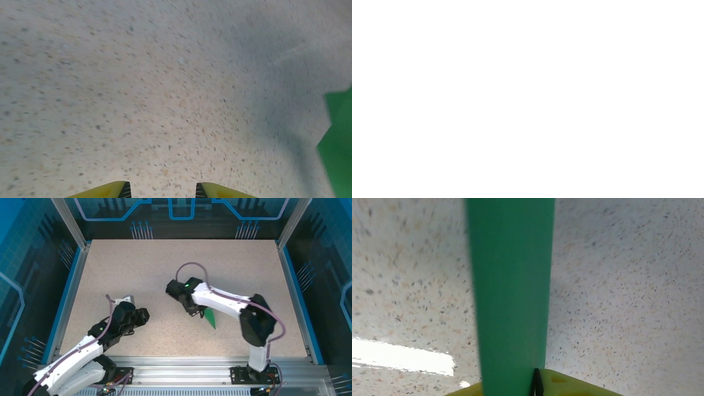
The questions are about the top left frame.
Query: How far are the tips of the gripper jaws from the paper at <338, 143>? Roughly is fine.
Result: ~26 cm
